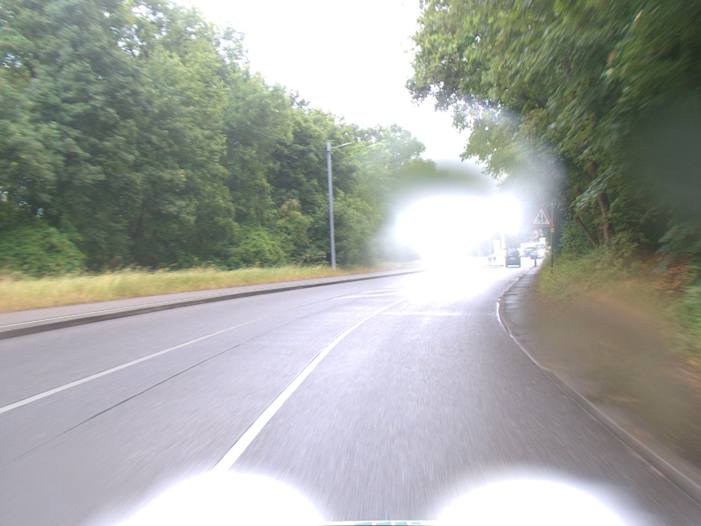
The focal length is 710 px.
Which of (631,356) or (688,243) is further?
(688,243)

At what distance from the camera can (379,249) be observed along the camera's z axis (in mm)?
66469

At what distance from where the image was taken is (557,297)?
19.1 m

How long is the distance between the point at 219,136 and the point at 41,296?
2217 centimetres

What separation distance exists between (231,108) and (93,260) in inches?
589

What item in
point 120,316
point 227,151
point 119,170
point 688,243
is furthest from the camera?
point 227,151

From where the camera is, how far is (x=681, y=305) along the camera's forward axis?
989 cm

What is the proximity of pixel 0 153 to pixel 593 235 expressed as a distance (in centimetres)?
1994

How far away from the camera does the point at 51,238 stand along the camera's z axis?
27.3 meters

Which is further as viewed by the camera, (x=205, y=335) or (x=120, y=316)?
(x=120, y=316)

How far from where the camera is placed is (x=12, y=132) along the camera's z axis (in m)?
24.9

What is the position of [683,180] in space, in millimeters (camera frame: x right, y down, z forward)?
(5015, -1179, 10497)

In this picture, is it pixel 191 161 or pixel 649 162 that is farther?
pixel 191 161

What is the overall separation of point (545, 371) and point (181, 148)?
3131cm

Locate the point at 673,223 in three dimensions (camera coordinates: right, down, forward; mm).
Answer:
(5543, -641, 11962)

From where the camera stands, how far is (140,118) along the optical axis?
33289mm

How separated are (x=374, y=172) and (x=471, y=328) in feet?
178

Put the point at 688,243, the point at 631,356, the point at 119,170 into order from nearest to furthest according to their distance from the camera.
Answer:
1. the point at 631,356
2. the point at 688,243
3. the point at 119,170

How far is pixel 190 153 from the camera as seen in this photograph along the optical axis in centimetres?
3819

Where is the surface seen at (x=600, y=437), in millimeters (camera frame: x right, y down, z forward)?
(2205, 1470, 6184)

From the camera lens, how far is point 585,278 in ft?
61.2

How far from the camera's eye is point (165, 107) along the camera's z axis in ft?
117

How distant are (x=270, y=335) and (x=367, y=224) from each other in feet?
156
